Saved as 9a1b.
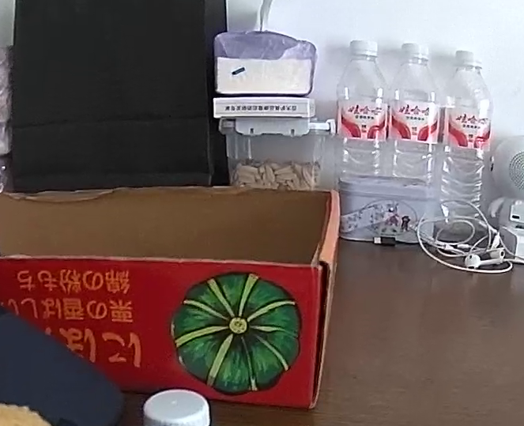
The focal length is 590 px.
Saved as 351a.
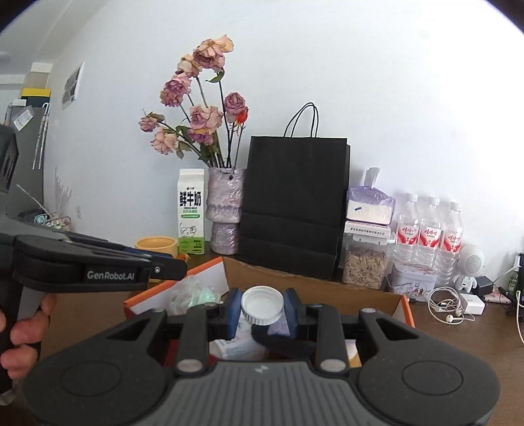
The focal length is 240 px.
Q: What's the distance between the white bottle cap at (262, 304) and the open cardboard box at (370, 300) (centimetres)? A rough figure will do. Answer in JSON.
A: {"result_cm": 28}
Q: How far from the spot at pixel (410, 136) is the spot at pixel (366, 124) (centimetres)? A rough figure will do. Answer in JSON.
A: {"result_cm": 12}
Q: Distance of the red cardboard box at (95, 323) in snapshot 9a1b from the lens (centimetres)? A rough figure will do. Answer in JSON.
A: {"result_cm": 27}
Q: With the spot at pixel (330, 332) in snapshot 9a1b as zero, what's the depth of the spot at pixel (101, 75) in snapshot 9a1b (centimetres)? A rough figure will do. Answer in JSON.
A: {"result_cm": 30}
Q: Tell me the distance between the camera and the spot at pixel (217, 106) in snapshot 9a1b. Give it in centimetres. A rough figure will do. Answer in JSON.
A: {"result_cm": 60}
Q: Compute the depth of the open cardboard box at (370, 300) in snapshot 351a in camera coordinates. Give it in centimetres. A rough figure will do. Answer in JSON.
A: {"result_cm": 35}
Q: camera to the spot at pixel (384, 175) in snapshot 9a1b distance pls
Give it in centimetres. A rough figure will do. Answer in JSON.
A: {"result_cm": 68}
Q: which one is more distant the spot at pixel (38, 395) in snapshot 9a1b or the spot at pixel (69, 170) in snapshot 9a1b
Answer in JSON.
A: {"result": "spot at pixel (69, 170) in snapshot 9a1b"}
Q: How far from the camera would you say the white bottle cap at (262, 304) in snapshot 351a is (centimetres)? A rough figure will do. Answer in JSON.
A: {"result_cm": 13}
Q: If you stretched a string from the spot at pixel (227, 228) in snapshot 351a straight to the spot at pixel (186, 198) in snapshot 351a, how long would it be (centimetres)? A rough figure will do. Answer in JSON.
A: {"result_cm": 14}
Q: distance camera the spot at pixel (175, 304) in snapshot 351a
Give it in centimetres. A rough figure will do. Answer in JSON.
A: {"result_cm": 28}
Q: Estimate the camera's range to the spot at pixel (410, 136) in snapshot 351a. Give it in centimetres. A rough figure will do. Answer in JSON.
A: {"result_cm": 50}
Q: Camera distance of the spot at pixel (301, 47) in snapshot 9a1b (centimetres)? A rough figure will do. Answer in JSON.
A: {"result_cm": 61}
